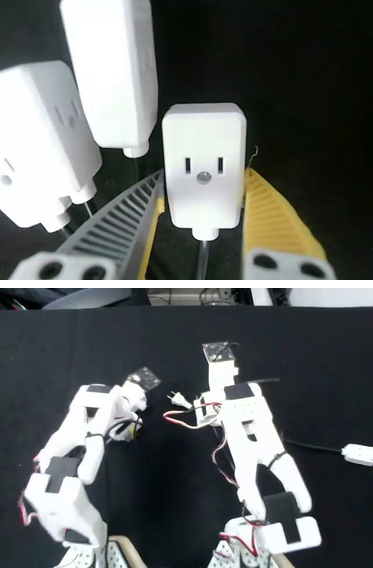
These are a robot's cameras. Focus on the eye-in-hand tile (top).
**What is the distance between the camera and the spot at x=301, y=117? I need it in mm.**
124 mm

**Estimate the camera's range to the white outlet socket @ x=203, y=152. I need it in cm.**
10.5 cm

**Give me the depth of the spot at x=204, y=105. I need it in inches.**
4.1 in

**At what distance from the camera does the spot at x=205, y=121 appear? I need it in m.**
0.100 m

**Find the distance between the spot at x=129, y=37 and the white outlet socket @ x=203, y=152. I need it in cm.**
5.0 cm

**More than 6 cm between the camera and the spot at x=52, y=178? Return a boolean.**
true

